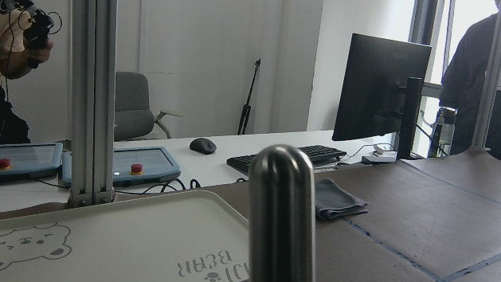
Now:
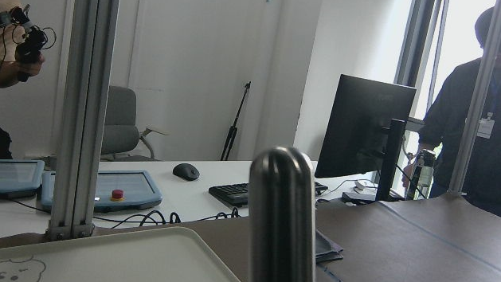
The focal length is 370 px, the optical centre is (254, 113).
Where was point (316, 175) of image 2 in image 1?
[334, 139]
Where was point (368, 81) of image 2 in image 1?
[381, 40]
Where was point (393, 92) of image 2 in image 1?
[408, 50]
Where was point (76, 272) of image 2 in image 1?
[101, 235]
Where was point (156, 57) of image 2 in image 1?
[164, 40]
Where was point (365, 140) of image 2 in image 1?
[382, 100]
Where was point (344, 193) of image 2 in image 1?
[364, 157]
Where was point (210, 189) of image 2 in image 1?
[228, 160]
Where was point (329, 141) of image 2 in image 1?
[345, 102]
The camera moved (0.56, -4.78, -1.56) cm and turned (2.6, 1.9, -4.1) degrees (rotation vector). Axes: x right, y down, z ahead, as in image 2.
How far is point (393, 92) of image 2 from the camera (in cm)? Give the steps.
In image 1: (408, 50)
Lens distortion: small
Without the rotation = (408, 50) rotated by (-2.6, -1.9, 4.1) degrees = (396, 78)
Shift in y = 78 - 92 = -14 px
Pixels from centre = 78 - 113 = -35 px
Depth = (focal length * move down - pixels from centre * move ahead) / shift = (370 * (-4.78) - (-35) * (-1.56)) / (-14) = (-1768.6 - 54.6) / (-14) = -1823.2 / (-14) = 130.2 cm
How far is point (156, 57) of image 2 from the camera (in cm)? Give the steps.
In image 1: (164, 40)
Lens distortion: small
Without the rotation = (164, 40) rotated by (-2.6, -1.9, 4.1) degrees = (157, 50)
Shift in y = 50 - 57 = -7 px, too small to triangulate
Depth by eye ~ 256.9 cm
